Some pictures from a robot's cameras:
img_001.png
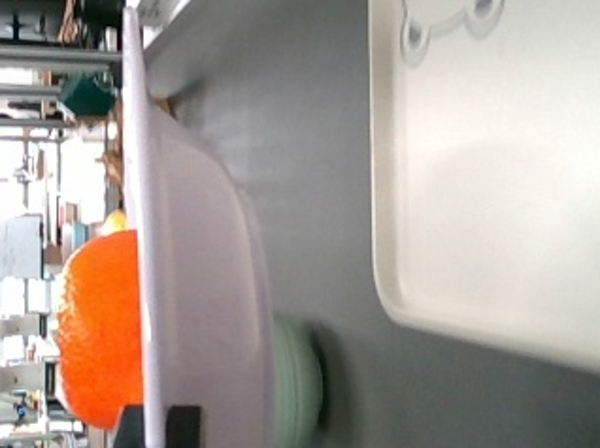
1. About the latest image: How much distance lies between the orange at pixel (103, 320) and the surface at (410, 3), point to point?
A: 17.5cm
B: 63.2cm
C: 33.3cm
C
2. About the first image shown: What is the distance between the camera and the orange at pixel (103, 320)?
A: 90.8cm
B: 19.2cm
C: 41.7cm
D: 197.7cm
B
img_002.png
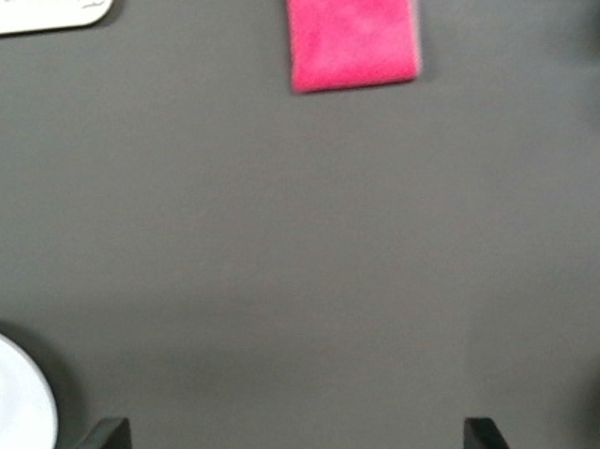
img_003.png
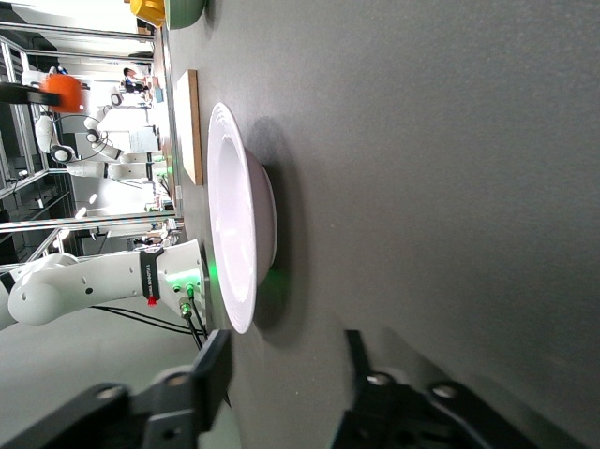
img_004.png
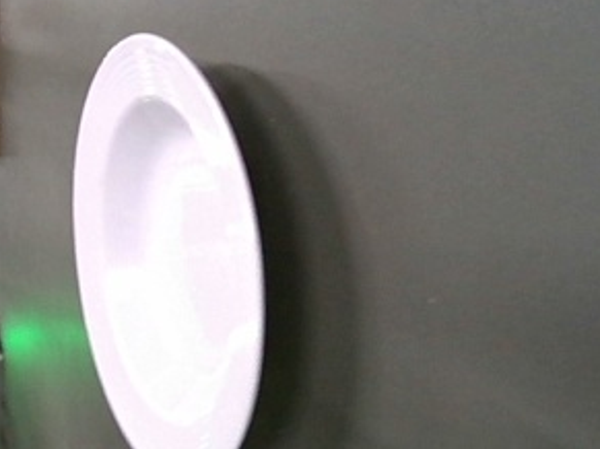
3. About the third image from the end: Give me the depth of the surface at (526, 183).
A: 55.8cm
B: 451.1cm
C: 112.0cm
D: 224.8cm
A
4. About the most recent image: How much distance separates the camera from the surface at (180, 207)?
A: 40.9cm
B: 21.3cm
A
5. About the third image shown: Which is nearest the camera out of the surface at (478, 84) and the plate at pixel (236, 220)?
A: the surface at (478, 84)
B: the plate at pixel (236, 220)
A
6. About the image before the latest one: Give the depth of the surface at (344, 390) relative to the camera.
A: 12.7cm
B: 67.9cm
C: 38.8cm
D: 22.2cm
D
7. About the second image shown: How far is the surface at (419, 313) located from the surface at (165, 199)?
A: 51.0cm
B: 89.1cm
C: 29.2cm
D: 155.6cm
C
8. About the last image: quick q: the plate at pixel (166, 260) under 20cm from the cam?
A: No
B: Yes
A
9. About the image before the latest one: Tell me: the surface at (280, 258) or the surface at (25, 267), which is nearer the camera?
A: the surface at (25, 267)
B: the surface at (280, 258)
B
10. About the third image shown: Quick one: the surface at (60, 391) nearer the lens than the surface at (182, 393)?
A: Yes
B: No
B
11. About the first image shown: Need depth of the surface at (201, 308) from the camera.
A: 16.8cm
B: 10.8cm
A
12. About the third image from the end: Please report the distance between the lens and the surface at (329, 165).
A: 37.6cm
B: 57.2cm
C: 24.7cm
B
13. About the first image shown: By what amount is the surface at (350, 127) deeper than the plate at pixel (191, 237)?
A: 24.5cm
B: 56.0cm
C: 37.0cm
C
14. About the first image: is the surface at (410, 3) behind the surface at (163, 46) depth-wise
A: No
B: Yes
A
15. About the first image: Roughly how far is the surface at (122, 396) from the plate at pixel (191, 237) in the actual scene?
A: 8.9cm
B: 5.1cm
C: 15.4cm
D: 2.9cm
B
